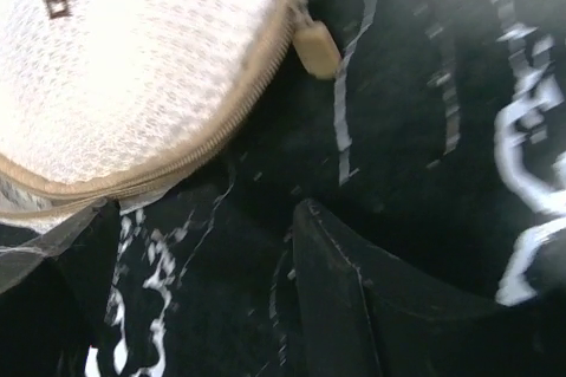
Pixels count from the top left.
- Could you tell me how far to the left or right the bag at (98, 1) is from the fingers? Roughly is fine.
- Left: 1 in.
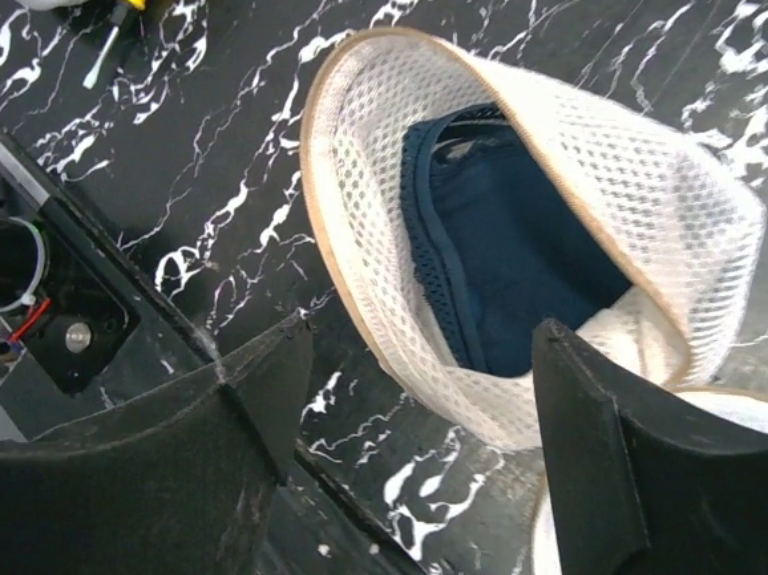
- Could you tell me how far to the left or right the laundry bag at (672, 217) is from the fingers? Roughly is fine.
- Right: 4 in.
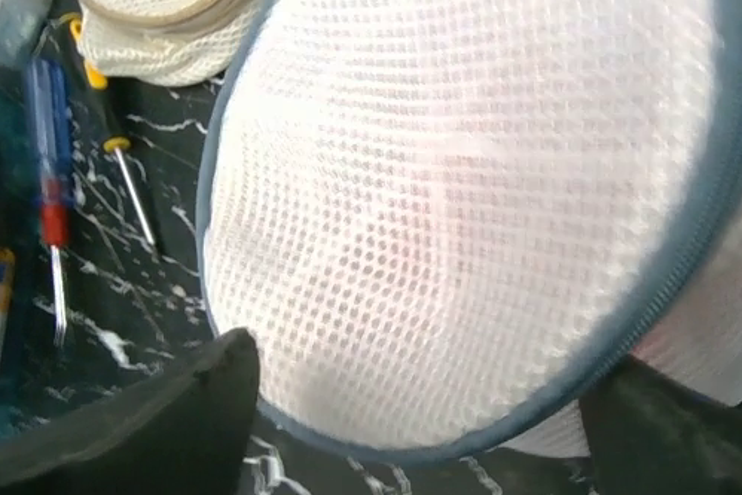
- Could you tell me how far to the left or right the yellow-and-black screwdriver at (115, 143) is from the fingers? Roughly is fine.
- Left: 7 in.
